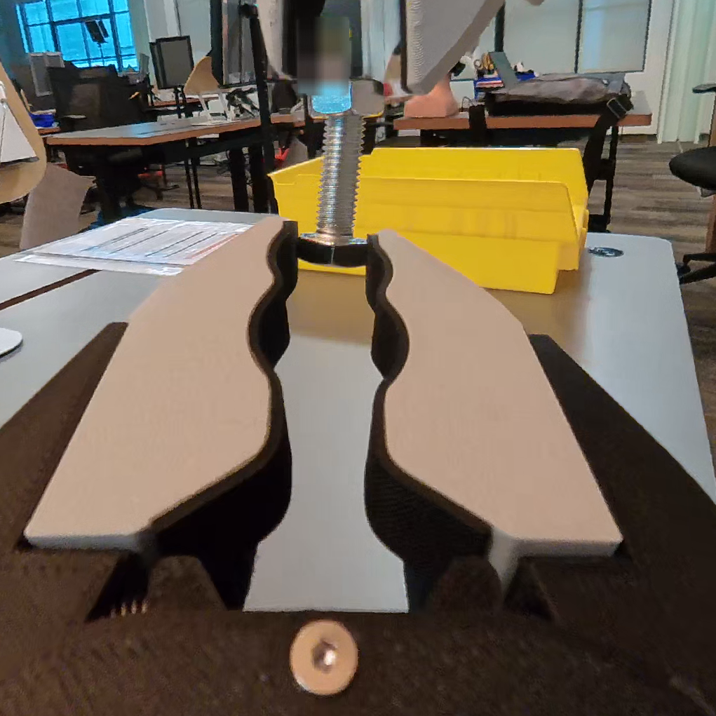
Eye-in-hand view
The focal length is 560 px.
Q1. Is the camera more than 60 in away from the spot at (646, 221)? True or false?
A1. true

Q2. Looking at this photo, is the spot at (139, 261) or the spot at (583, 306) farther from where the picture was taken?
A2. the spot at (139, 261)

Q3. Estimate the camera's range to the spot at (437, 353).
A3. 3.6 in

